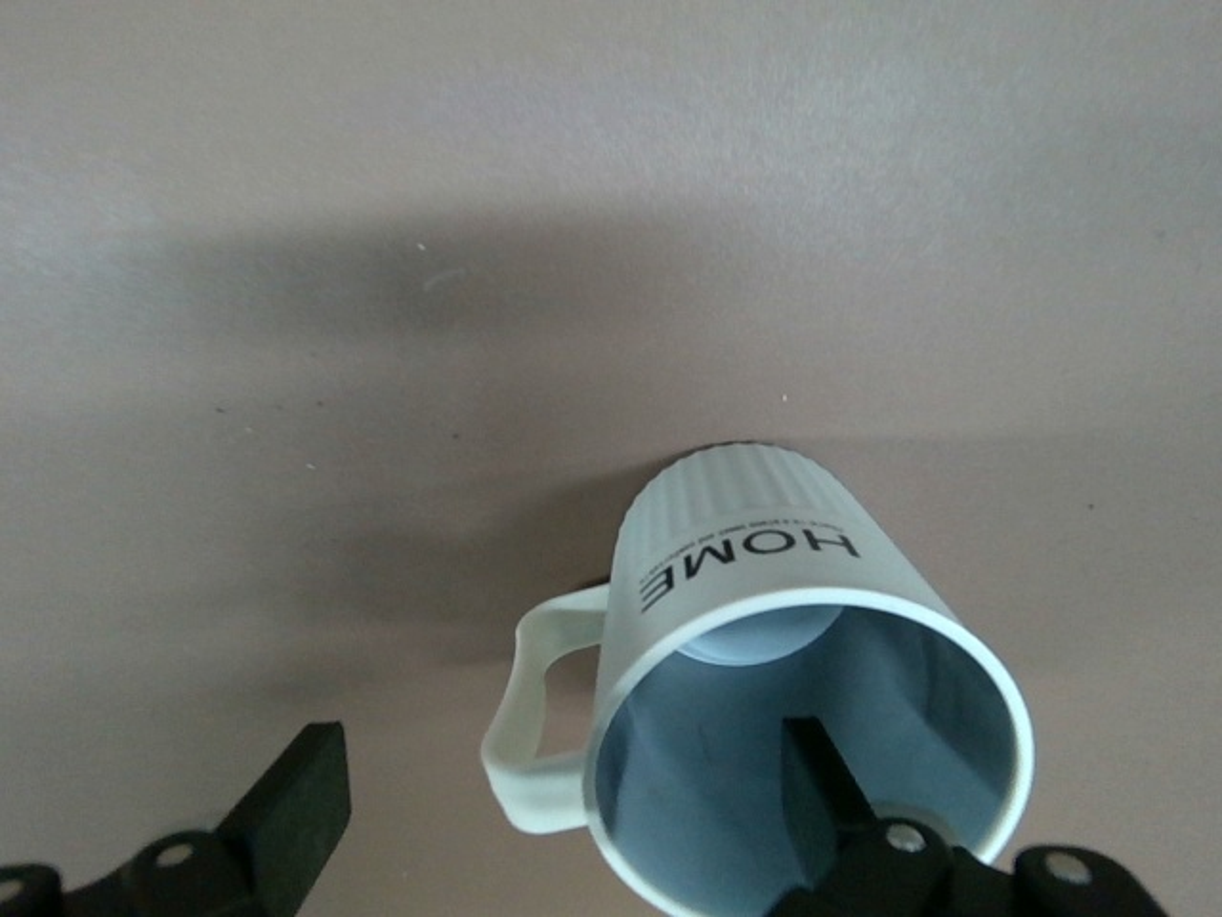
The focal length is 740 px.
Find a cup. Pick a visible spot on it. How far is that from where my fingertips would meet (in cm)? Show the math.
Where the fingertips would meet: at (567, 730), depth ≈ 16.4 cm
Cup: at (760, 602), depth ≈ 13.1 cm
Forward = object depth - fingertip depth = 13.1 - 16.4 = -3.3 cm
Right of the fingertips ≈ 3.6 cm
Down from the fingertips ≈ -3.5 cm
Distance = √(forward² + right² + down²) = √((-3.3)² + 3.6² + (-3.5)²) = 6.0 cm
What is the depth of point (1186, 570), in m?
0.221
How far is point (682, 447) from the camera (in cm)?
21.4
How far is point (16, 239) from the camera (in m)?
0.203
